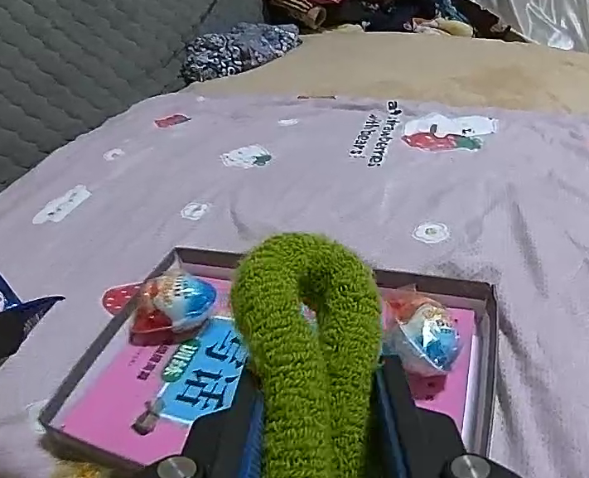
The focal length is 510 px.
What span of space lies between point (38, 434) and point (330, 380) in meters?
0.341

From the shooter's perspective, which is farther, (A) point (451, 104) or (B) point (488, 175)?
(A) point (451, 104)

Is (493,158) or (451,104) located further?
(451,104)

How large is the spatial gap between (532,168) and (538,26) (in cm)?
178.5

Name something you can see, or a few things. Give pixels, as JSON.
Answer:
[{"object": "fuzzy green hair tie", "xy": [311, 407]}]

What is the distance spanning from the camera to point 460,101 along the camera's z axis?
89.8 cm

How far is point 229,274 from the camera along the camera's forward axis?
48.4cm

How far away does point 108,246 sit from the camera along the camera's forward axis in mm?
554

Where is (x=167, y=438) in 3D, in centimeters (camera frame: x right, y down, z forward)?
(-9.2, 14.2, 33.8)

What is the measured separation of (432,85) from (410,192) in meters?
0.506

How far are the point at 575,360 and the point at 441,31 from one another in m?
1.626

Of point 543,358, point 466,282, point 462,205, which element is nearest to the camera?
point 543,358

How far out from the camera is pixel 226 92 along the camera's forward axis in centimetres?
107.4

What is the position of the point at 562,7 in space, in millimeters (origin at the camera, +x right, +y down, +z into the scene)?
(1238, -1093, 1962)

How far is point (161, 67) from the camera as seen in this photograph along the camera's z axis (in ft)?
3.912

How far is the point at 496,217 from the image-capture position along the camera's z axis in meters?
0.510

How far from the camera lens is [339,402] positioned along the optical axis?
0.101m

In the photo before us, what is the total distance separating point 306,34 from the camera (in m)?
1.629
